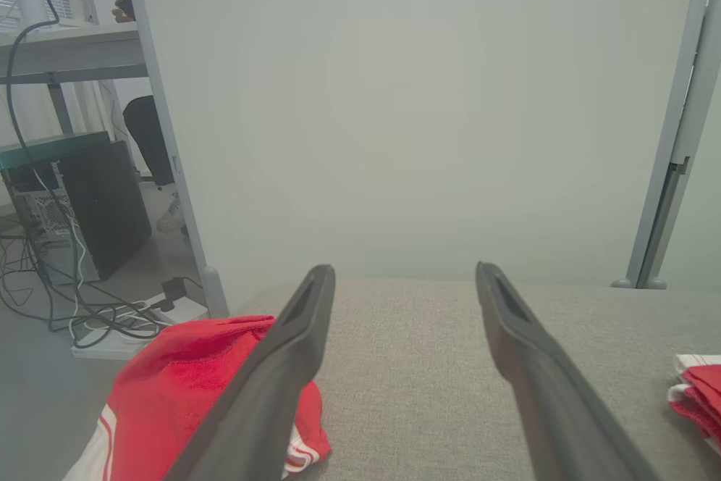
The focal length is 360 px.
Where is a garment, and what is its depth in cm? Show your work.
Position in the image: (139, 114)
Edge pixels: (136, 99), (158, 185)
Apparent size = √((158 - 136)² + (185 - 99)²) = 89 px
Actual size ≈ 34.4 cm
Depth = focal length × actual size / apparent size = 360 × 34.4 / 89 = 139.1 cm
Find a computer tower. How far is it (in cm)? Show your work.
Position in the image: (90, 181)
Edge pixels: (63, 153), (99, 279)
Apparent size = √((99 - 63)² + (279 - 153)²) = 131 px
Actual size ≈ 46.7 cm
Depth = focal length × actual size / apparent size = 360 × 46.7 / 131 = 128.3 cm
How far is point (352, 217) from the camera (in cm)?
77.5
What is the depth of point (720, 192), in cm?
67.5
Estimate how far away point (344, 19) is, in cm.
62.4
